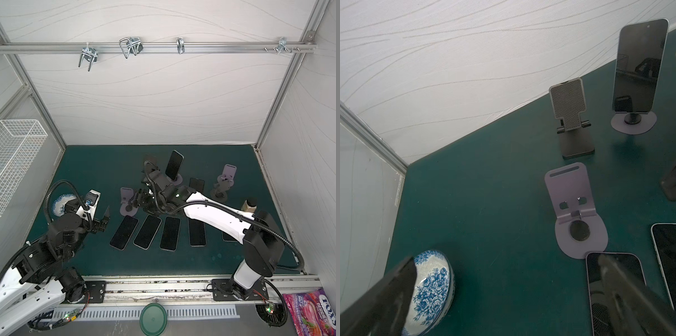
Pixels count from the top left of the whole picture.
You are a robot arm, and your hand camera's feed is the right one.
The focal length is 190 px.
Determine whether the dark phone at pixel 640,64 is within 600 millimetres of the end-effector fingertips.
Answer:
Yes
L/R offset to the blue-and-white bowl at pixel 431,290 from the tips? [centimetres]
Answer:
Close to 13.8 centimetres to the left.
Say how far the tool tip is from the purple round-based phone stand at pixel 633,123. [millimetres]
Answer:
I'd put it at 447 millimetres.
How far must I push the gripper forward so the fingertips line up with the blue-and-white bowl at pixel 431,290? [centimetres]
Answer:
That'd be 15.1 centimetres.
